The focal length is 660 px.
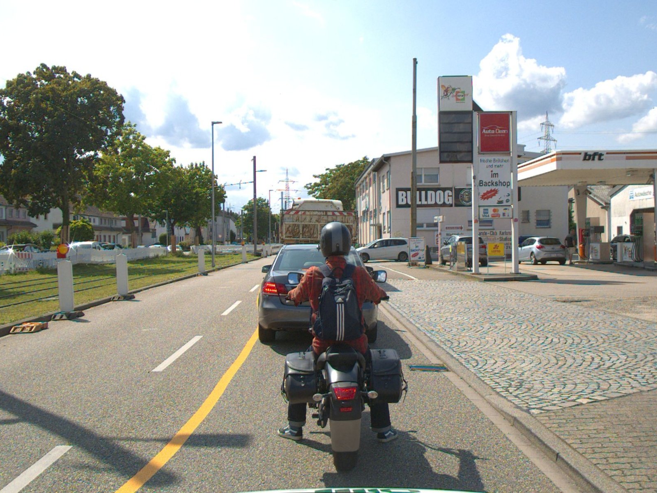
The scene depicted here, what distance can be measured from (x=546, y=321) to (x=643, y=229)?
2107 centimetres

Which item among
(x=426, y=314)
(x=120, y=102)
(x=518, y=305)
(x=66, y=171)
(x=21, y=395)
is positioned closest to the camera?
(x=21, y=395)

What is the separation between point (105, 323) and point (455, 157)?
53.4 feet

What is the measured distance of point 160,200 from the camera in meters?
71.3

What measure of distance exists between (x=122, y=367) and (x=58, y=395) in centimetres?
144

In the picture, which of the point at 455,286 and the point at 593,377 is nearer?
the point at 593,377

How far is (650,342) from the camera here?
912 cm

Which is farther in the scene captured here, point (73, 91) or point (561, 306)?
point (73, 91)

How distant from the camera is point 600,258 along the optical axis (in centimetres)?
3461

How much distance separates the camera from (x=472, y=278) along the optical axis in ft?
79.2

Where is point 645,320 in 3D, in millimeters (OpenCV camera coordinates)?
(5521, 1222, 11526)

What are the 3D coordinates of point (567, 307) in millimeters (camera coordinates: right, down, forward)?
(5010, 1224, 13867)

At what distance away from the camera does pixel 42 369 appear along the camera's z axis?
8369mm

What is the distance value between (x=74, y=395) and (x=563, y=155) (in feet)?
84.5

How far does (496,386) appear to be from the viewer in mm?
6975

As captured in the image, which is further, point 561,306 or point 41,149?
point 41,149

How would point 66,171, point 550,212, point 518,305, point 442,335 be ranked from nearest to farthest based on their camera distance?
1. point 442,335
2. point 518,305
3. point 66,171
4. point 550,212

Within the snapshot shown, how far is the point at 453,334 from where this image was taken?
1077 centimetres

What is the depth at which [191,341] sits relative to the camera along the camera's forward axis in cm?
1029

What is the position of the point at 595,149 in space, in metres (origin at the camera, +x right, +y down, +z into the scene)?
(11.53, -3.98, 28.55)

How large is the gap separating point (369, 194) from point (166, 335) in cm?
5783

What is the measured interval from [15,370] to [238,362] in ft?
9.14

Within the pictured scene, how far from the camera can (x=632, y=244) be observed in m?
31.1
